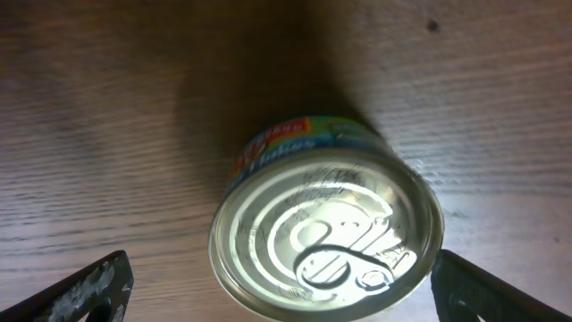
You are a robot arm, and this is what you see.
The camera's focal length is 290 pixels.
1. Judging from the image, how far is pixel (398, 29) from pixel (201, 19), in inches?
about 2.6 inches
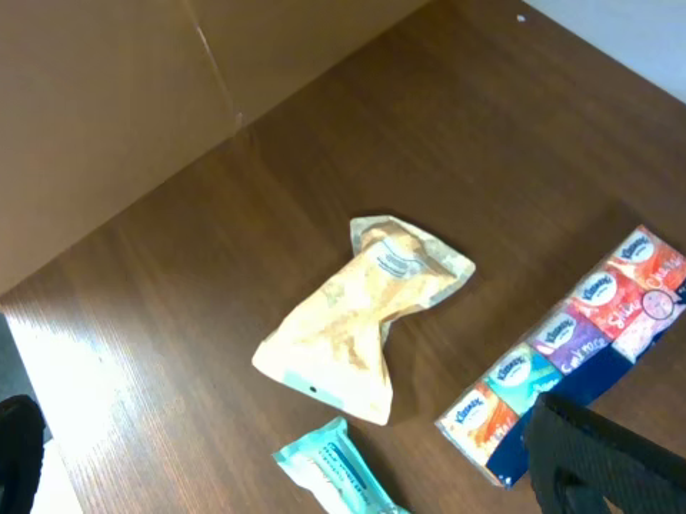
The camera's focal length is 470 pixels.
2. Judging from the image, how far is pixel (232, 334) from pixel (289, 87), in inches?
about 13.3 inches
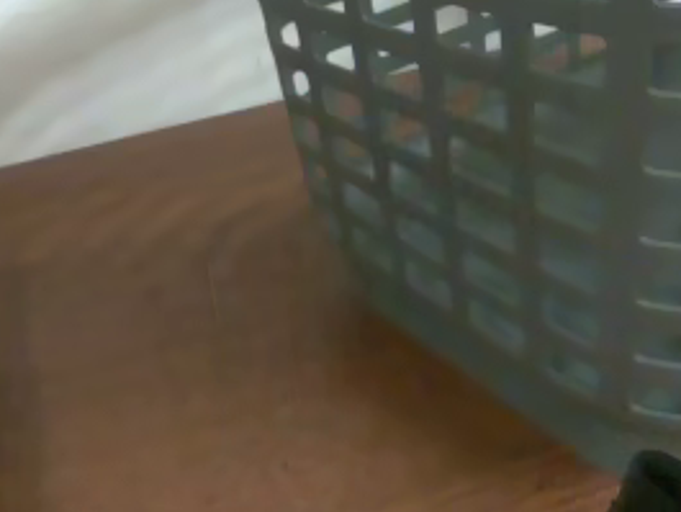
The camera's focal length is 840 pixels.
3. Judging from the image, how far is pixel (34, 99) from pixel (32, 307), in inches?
about 8.0 inches
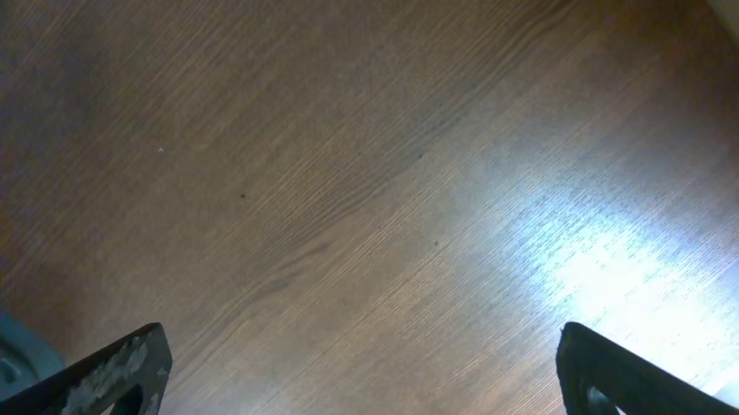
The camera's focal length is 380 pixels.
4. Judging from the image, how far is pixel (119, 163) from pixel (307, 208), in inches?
about 6.5 inches
